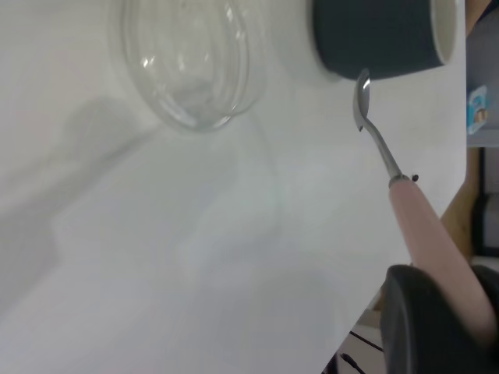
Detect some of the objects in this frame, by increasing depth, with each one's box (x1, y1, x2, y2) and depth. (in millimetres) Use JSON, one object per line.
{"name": "clear glass bowl", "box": [120, 0, 266, 132], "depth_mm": 268}
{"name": "dark gray cup", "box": [313, 0, 458, 79], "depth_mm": 336}

